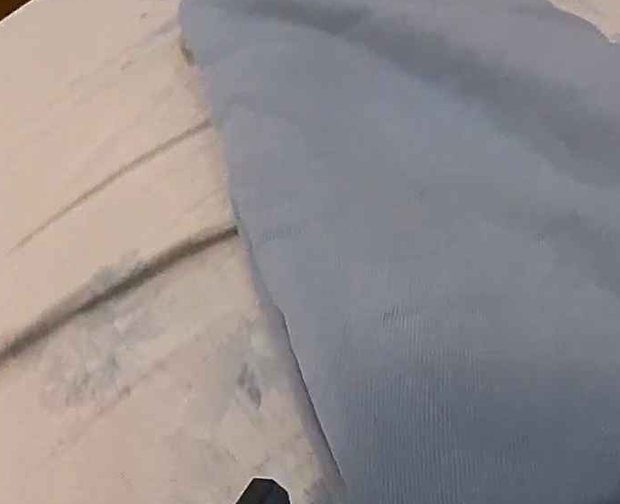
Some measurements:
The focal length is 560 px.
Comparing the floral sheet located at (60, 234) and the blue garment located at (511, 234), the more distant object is the floral sheet.
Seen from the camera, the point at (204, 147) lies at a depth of 270mm.
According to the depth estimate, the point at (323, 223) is 197mm from the camera.
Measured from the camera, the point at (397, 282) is 168mm away.
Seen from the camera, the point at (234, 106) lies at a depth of 259mm.
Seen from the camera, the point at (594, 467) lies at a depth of 120mm.
